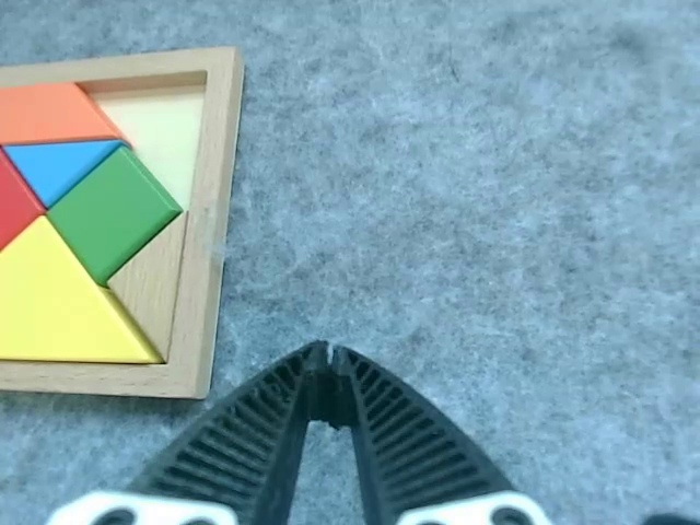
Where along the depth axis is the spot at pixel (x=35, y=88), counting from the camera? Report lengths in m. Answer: 0.182 metres
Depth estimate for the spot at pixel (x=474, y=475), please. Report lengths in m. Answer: 0.085 metres
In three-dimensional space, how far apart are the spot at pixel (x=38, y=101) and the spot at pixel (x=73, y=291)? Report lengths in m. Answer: 0.077 metres
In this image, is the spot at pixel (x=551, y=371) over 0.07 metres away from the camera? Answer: yep
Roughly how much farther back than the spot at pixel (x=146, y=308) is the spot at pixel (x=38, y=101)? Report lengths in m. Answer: 0.027 metres
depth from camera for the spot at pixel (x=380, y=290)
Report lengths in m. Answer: 0.149 metres
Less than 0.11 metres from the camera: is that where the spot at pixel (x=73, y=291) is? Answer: nope
